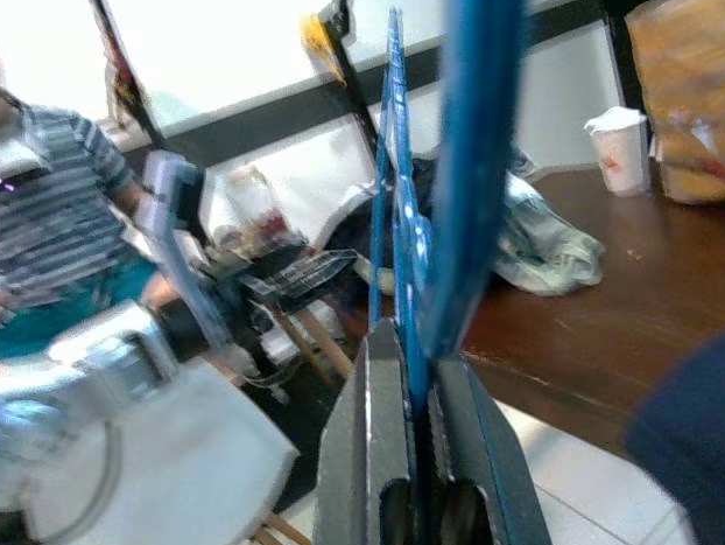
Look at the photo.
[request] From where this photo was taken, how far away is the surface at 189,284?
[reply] The surface at 189,284 has a depth from the camera of 303 mm.
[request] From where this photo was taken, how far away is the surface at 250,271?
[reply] The surface at 250,271 has a depth from the camera of 333 mm.
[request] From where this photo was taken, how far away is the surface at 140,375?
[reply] The surface at 140,375 has a depth from the camera of 309 mm.
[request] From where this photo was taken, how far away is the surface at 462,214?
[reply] The surface at 462,214 has a depth from the camera of 53 mm.
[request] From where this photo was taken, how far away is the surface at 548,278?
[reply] The surface at 548,278 has a depth from the camera of 580 mm.
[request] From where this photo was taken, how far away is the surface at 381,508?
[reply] The surface at 381,508 has a depth from the camera of 65 mm.
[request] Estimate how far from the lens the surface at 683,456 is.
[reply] Measured from the camera, the surface at 683,456 is 287 mm away.
